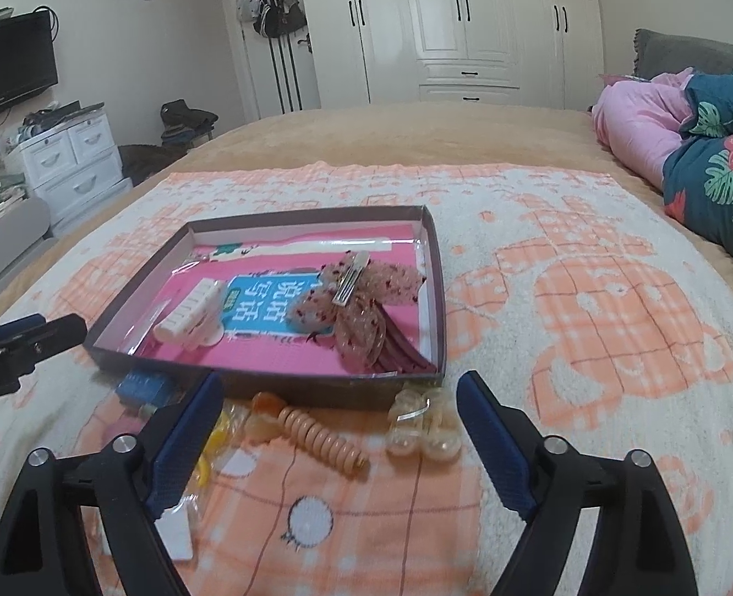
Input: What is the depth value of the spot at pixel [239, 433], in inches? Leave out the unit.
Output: 8
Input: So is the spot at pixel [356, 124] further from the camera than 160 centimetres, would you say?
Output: Nope
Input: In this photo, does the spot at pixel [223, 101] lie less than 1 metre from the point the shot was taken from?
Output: Nope
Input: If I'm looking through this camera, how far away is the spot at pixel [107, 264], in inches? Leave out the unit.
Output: 16
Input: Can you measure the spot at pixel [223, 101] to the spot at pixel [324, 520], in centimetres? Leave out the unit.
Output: 341
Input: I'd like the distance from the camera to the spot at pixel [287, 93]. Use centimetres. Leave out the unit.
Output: 281
